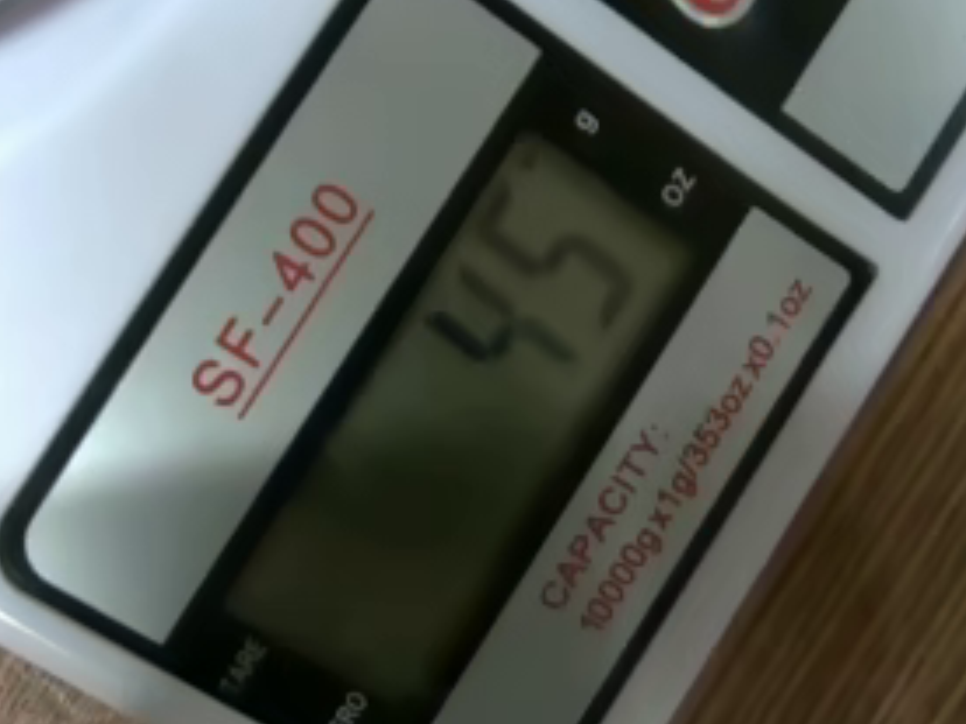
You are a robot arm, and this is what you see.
- What's the physical length of the display? A rough figure will do.
- It's about 5 cm long.
- To grasp the display, what opening width is needed? A rough figure will do.
- Probably around 2 cm.
